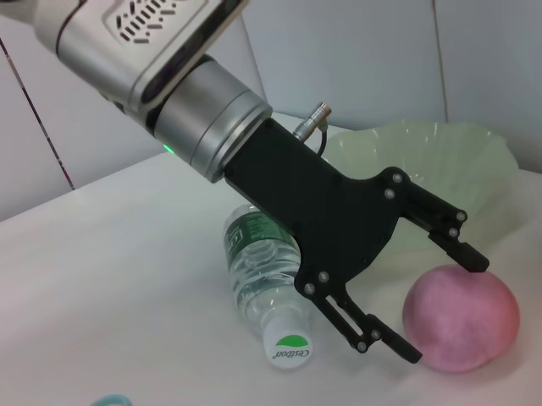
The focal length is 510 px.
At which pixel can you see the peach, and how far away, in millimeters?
(462, 317), 295 millimeters

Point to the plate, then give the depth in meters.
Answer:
[439, 168], 0.523 meters

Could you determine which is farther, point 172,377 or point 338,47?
point 338,47

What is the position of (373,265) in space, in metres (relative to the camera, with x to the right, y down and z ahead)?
(0.083, 0.053, 0.442)

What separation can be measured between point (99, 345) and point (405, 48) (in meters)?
0.455

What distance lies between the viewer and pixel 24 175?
0.801m

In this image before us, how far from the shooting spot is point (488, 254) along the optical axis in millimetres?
416

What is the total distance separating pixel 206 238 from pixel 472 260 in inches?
12.88

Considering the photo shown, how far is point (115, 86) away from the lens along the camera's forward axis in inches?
9.78

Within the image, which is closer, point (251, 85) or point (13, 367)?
point (13, 367)

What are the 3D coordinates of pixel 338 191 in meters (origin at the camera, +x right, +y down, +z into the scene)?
(0.033, -0.007, 0.272)

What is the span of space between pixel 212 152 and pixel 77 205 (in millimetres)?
549

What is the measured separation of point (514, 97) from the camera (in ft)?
1.661

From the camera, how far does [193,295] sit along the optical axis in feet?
1.543

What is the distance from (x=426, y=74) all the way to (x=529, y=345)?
1.175ft

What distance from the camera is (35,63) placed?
764 mm

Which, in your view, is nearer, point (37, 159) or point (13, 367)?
point (13, 367)

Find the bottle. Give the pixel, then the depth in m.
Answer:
(255, 262), 0.386 m

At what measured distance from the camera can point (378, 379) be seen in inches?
13.08

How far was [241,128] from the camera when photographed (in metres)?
0.266
